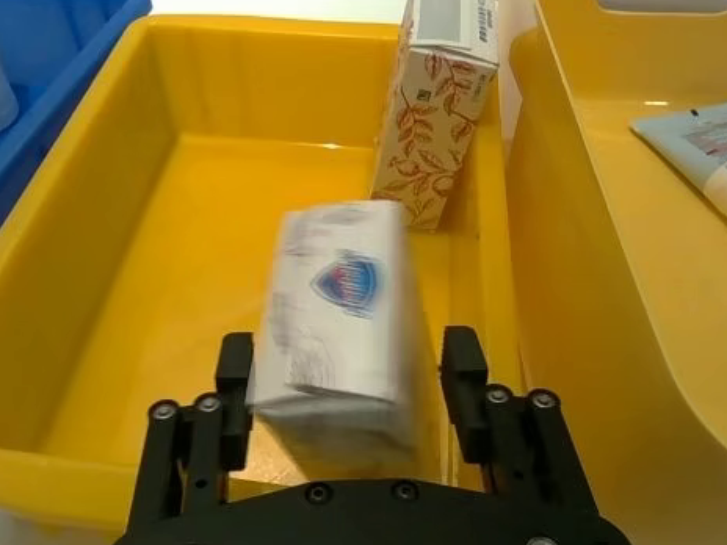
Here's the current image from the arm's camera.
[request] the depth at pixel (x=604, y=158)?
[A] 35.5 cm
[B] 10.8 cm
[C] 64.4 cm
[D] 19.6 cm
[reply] A
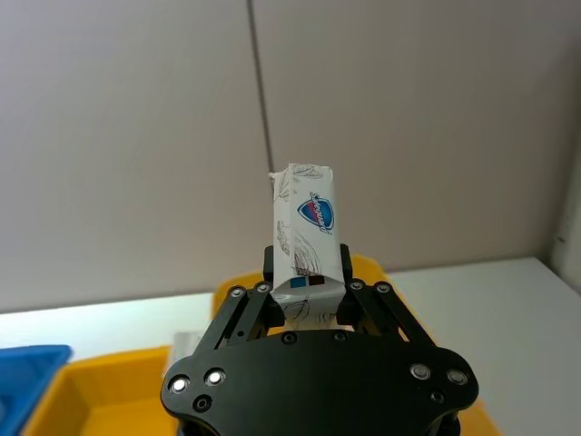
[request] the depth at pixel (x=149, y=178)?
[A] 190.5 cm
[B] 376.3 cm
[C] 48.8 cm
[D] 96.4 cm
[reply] C
